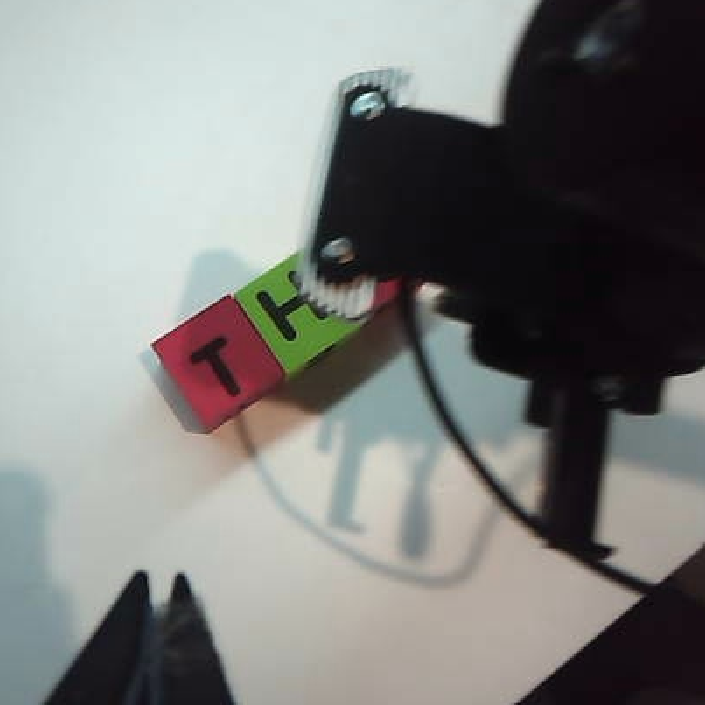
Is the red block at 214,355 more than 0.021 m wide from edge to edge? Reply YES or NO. YES
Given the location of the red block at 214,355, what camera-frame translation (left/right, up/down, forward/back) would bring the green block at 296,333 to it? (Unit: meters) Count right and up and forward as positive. (-0.043, -0.012, -0.002)
